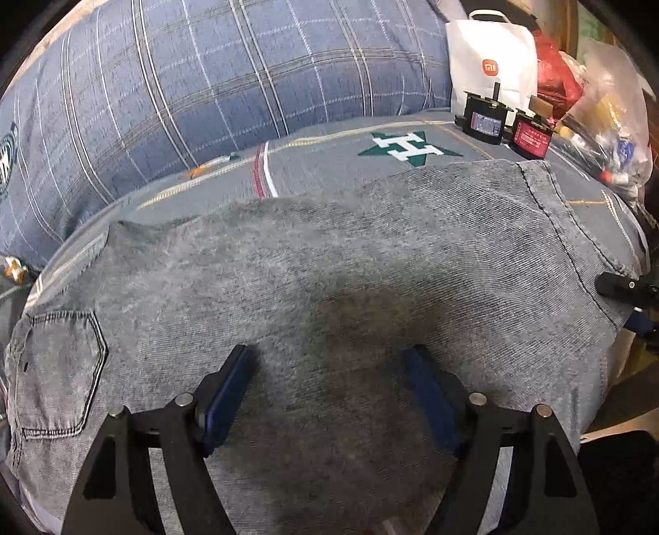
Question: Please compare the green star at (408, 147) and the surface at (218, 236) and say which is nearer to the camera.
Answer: surface at (218, 236)

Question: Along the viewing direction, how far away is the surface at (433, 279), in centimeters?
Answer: 13.5

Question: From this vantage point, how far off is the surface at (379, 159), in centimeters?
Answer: 24.5

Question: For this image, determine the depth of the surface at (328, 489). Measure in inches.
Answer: 3.3

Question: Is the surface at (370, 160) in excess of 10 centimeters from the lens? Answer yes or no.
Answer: yes

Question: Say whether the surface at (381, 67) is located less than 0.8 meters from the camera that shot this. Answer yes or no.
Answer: yes

